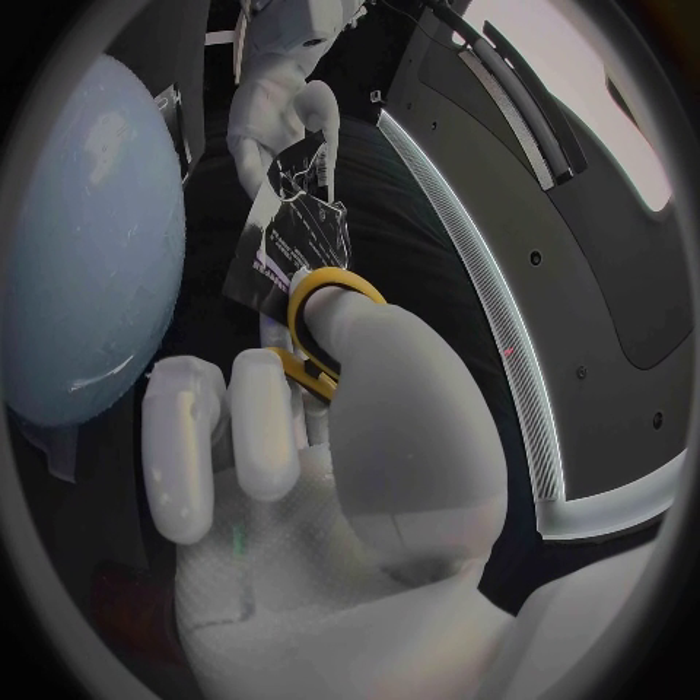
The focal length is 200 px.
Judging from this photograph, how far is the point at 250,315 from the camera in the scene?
618 millimetres

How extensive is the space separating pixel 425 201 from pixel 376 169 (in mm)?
502

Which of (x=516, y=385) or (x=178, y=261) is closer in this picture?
(x=178, y=261)

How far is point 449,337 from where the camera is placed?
99.2cm

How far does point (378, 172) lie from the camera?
1.429 metres

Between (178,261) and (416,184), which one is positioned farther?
(416,184)

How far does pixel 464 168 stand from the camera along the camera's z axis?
118.4 cm

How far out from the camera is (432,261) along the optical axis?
3.945ft

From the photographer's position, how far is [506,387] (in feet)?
3.471

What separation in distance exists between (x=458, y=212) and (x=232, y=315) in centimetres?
171.5

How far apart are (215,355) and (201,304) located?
168 mm

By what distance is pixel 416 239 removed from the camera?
4.020 ft

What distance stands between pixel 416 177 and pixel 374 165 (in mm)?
526

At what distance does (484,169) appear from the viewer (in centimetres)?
103.2

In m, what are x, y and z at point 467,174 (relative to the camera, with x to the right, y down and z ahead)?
(1.000, -1.139, 1.176)

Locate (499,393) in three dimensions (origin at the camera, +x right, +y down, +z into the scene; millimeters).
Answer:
(985, 226, 1012)

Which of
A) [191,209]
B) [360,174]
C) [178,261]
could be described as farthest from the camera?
[360,174]

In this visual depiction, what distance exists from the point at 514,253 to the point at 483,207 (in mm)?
379

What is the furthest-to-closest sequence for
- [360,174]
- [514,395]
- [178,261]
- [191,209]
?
[360,174] → [514,395] → [191,209] → [178,261]

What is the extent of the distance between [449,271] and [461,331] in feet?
1.343

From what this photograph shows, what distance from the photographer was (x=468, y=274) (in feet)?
4.360

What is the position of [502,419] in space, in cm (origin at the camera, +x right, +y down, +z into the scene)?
(96.6, 34.6, 94.8)

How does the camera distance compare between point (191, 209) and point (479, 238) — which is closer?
point (191, 209)
